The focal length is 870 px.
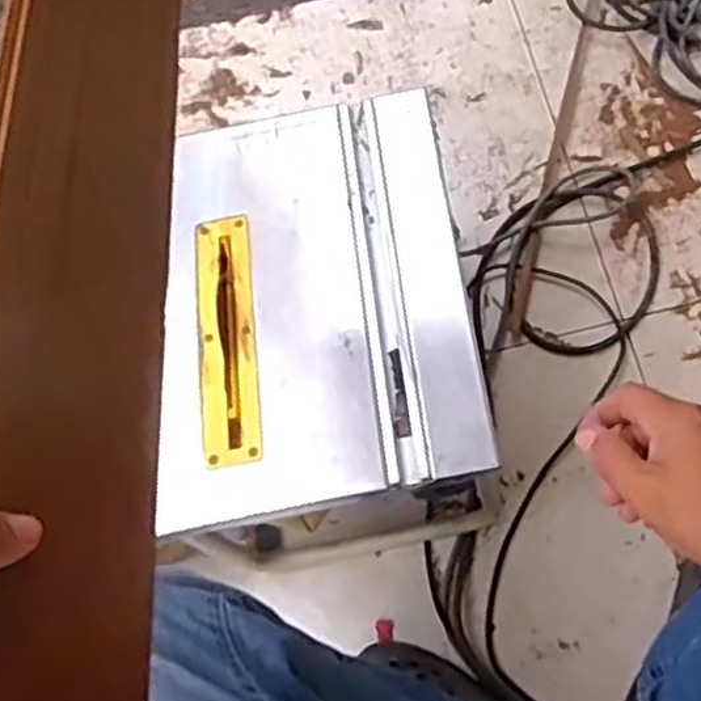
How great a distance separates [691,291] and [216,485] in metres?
0.602

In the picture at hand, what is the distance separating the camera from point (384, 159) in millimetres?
827

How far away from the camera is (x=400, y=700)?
69.3cm

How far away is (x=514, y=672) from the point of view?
894mm

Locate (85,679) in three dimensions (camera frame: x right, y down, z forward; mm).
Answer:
(-116, 146, 426)

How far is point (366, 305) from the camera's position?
0.778 metres

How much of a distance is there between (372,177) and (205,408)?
10.27 inches

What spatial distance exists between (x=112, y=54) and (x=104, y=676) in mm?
358

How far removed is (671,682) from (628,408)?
0.352 meters

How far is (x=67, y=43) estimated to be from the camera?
20.42 inches

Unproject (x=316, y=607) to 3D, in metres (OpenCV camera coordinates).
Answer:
(-0.030, 0.265, 0.949)

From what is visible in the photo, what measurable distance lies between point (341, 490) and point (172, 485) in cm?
13.6

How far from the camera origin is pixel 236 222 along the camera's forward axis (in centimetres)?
83.4

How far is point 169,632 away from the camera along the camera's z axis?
0.567m

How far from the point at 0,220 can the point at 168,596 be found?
265 millimetres

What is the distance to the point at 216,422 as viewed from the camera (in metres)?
0.764

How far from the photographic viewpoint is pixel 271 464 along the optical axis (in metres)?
0.735

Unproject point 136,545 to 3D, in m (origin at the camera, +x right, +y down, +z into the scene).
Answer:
(-0.104, 0.096, 0.464)
